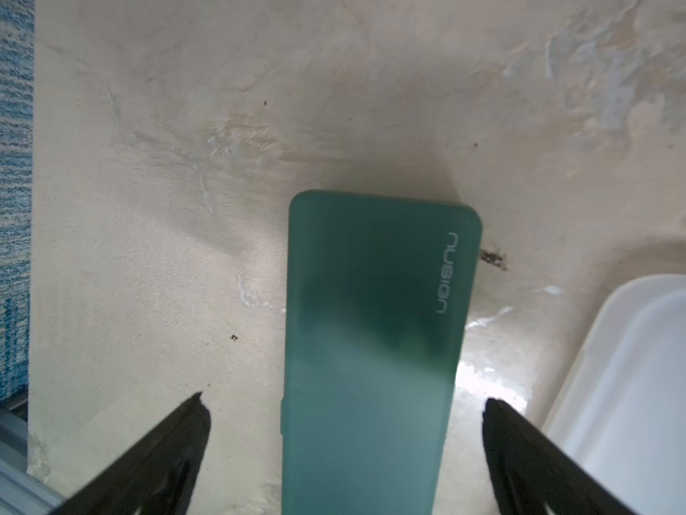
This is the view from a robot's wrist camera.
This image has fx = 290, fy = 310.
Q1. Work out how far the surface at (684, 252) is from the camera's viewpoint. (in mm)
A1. Maybe 99 mm.

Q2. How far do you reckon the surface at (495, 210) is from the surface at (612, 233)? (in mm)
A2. Looks like 41 mm.

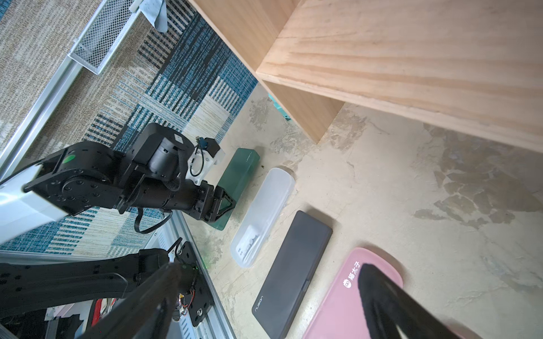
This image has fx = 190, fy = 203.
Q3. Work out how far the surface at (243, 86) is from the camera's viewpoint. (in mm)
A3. Maybe 712 mm.

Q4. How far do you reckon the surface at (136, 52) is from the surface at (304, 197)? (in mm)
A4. Looks like 558 mm.

